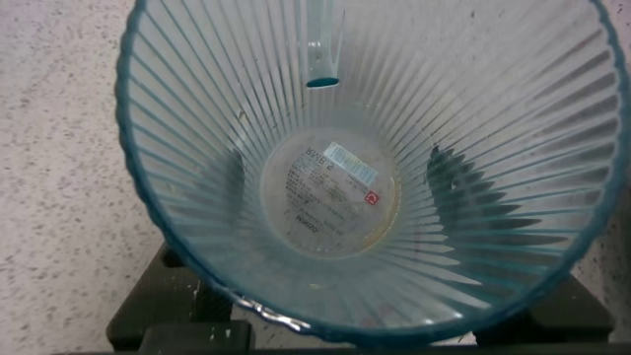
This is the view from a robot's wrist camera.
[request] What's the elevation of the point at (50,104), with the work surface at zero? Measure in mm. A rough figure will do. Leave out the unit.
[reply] 0
